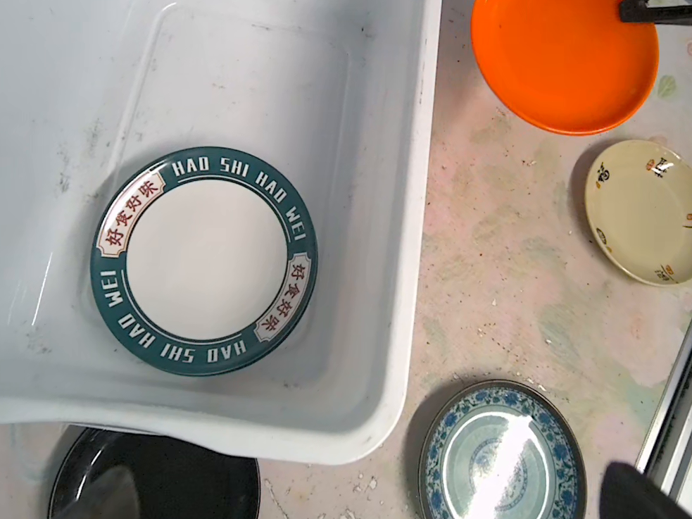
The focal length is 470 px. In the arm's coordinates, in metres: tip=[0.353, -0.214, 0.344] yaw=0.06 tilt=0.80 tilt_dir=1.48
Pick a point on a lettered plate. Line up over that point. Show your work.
Lettered plate: at (203, 266)
Spot straight below the gripper: (308, 420)
Error right in the picture: about -0.088 m
Error up in the picture: about 0.110 m
Picture right, in the arm's axes = (cos(yaw), sin(yaw)) = (cos(0.06), sin(0.06)) = (0.998, 0.060)
Picture up, in the arm's axes = (-sin(yaw), cos(yaw)) = (-0.060, 0.998)
Move = error right * picture right + error up * picture up = -0.088 * (0.998, 0.060) + 0.110 * (-0.060, 0.998) = (-0.094, 0.105) m
Goal = tip + move = (0.353, -0.214) + (-0.094, 0.105) = (0.259, -0.109) m
Distance to move = sqrt((-0.094)^2 + 0.105^2) = 0.141 m
Lined up to begin with (within 0.02 m)? 0.141 >= 0.02, so no
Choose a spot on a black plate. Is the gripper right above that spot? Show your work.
Black plate: at (198, 489)
Spot straight below the gripper: (308, 420)
Error right in the picture: about -0.076 m
Error up in the picture: about -0.052 m
Picture right, in the arm's axes = (cos(yaw), sin(yaw)) = (cos(0.06), sin(0.06)) = (0.998, 0.060)
Picture up, in the arm's axes = (-sin(yaw), cos(yaw)) = (-0.060, 0.998)
Move = error right * picture right + error up * picture up = -0.076 * (0.998, 0.060) + (-0.052) * (-0.060, 0.998) = (-0.073, -0.056) m
Goal = tip + move = (0.353, -0.214) + (-0.073, -0.056) = (0.280, -0.270) m
Distance to move = sqrt((-0.073)^2 + (-0.056)^2) = 0.092 m
Lined up (within 0.02 m)? 0.092 >= 0.02, so no
